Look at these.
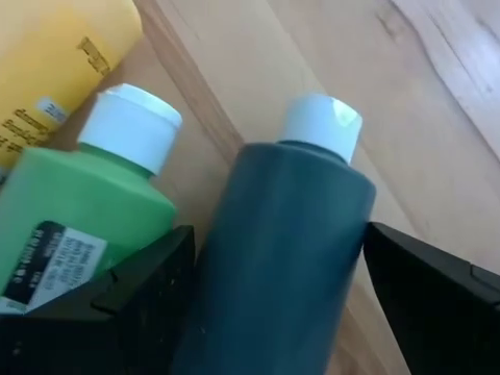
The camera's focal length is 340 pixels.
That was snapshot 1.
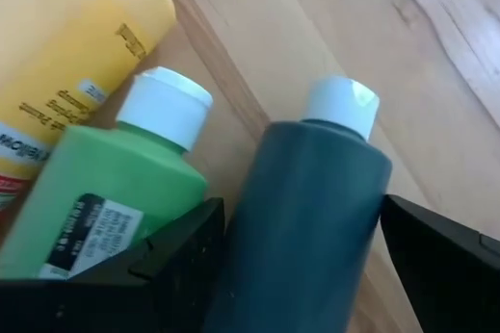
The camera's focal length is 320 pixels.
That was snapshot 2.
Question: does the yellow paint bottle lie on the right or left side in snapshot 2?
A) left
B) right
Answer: A)

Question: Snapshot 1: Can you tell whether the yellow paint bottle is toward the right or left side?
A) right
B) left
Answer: B)

